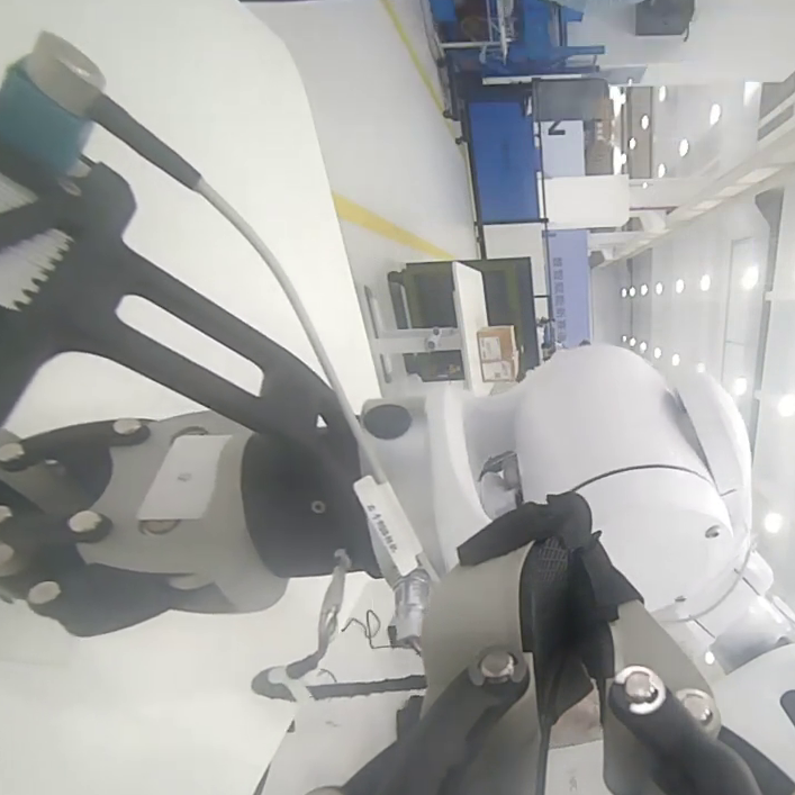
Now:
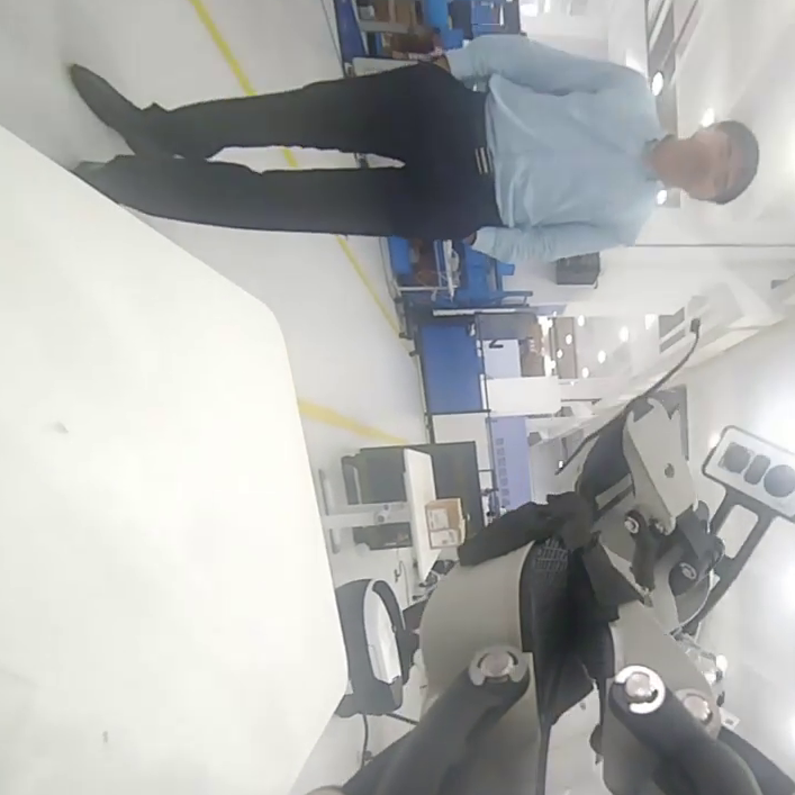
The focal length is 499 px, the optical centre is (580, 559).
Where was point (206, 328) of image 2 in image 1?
[207, 61]
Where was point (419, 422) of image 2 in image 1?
[469, 232]
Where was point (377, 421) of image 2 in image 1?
[422, 228]
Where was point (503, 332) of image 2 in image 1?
[565, 110]
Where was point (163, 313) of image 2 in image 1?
[150, 29]
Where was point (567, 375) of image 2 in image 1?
[639, 173]
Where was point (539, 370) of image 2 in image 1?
[606, 166]
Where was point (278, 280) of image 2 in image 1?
[299, 30]
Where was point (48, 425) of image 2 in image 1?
hidden
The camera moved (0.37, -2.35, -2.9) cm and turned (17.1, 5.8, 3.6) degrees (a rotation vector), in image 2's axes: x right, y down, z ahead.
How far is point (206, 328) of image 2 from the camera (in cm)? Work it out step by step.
Match in image 1: (207, 61)
Lens distortion: small
Without the rotation = (207, 61) rotated by (-17.1, -5.8, -3.6) degrees = (189, 292)
Disparity in y = 292 - 328 = -36 px
Pixels from centre = 292 - 559 = -267 px
Depth = (focal length * move down - pixels from centre * move ahead) / disparity = (499 * (-2.35) - (-267) * (-2.9)) / (-36) = (-1172.65 - 774.3) / (-36) = -1946.95 / (-36) = 54.1 cm
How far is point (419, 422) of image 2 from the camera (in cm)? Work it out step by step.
Match in image 1: (469, 232)
Lens distortion: small
Without the rotation = (469, 232) rotated by (-17.1, -5.8, -3.6) degrees = (419, 417)
Disparity in y = 417 - 422 = -5 px, too small to triangulate
Estimated depth ≈ 630.7 cm
